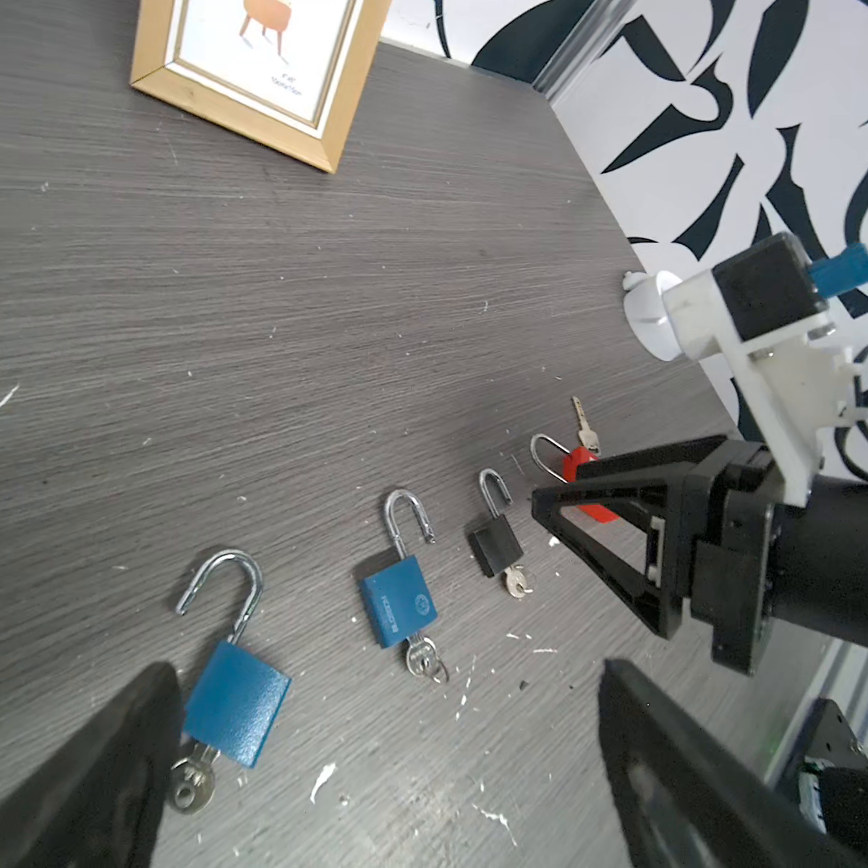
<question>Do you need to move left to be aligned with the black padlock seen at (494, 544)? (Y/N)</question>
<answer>N</answer>
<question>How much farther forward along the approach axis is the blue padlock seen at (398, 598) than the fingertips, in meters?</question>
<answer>Roughly 0.129 m.</answer>
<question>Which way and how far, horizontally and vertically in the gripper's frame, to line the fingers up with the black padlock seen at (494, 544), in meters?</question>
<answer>Aligning the claw with the black padlock seen at (494, 544) in gripper coordinates takes 0.074 m right and 0.121 m down.</answer>
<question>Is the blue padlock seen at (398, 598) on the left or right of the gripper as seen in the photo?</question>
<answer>Right for the blue padlock seen at (398, 598).</answer>
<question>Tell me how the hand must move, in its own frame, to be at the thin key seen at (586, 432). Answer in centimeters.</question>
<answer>The fingertips will meet the thin key seen at (586, 432) after a gripper-frame move of 18.0 cm right, 11.4 cm down and 30.8 cm forward.</answer>
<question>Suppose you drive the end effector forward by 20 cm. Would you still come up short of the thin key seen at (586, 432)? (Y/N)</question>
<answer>Y</answer>
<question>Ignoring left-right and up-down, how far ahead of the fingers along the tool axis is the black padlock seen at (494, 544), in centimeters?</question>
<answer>18.2 cm in the pointing direction.</answer>
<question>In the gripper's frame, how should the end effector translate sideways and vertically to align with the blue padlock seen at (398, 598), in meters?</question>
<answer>To line the gripper up with the blue padlock seen at (398, 598) in its own frame, it should move 0.010 m right and 0.110 m down.</answer>
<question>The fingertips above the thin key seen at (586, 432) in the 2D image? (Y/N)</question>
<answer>N.</answer>
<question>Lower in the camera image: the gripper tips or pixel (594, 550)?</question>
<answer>The gripper tips are lower in the camera image.</answer>
